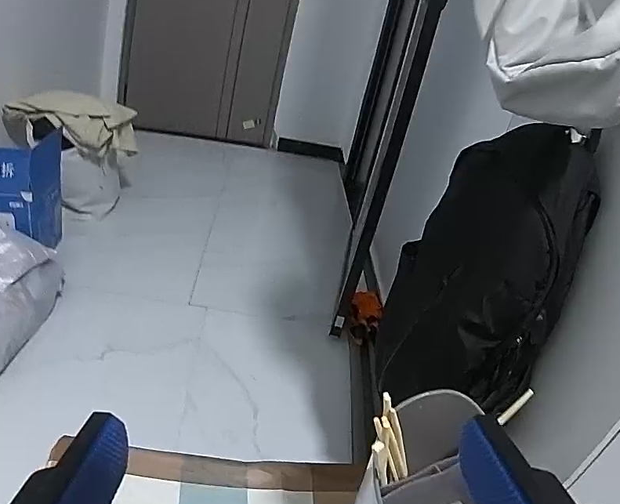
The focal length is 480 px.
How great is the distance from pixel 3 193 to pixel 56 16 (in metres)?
0.892

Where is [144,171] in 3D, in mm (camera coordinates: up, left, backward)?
(356, 705, -1975)

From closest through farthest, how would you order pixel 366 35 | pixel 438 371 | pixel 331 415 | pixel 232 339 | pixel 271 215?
pixel 438 371 → pixel 331 415 → pixel 232 339 → pixel 271 215 → pixel 366 35

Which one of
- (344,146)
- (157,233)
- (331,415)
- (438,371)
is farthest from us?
(344,146)

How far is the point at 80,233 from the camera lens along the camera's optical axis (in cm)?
146.3

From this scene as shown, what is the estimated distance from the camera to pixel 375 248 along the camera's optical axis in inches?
59.93

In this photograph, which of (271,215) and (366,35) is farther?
(366,35)

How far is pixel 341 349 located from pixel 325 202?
94.0 centimetres

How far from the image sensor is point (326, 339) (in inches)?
50.54

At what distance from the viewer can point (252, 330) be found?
1252 mm

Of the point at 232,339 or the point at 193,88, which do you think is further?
the point at 193,88

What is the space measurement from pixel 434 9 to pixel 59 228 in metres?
1.214

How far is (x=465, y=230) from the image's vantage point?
58.9 cm

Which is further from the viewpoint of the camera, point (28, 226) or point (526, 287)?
point (28, 226)

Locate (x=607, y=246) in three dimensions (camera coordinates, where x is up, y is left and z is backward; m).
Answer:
(0.014, -0.360, -0.505)

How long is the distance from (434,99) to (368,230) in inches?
15.08

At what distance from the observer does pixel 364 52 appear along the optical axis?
7.546 feet

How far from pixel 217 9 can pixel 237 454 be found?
2.069 m

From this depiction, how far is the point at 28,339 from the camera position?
1004 millimetres

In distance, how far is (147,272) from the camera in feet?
4.489

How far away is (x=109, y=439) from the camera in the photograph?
93mm

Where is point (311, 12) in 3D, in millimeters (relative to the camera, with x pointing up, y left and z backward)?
(1191, -17, -2196)

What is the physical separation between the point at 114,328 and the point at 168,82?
163.3 centimetres
